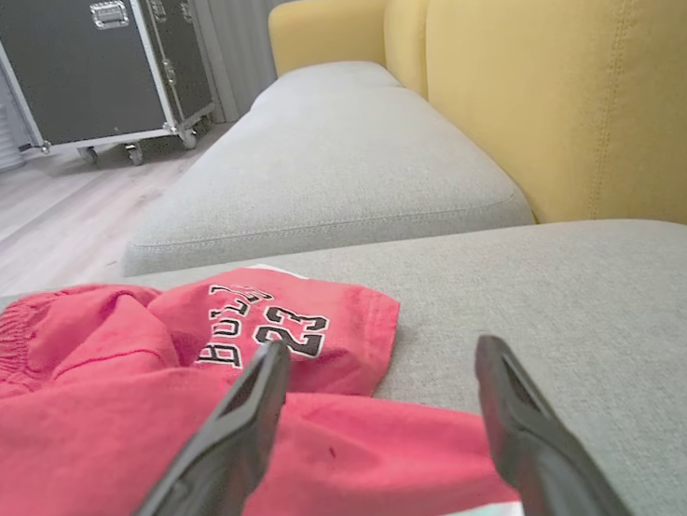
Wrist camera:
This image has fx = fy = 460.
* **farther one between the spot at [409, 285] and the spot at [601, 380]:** the spot at [409, 285]
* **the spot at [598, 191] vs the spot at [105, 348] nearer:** the spot at [105, 348]
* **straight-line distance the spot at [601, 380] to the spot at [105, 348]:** 22.9 centimeters
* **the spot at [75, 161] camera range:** 292.2 centimeters
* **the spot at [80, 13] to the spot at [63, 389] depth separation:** 214.0 centimeters
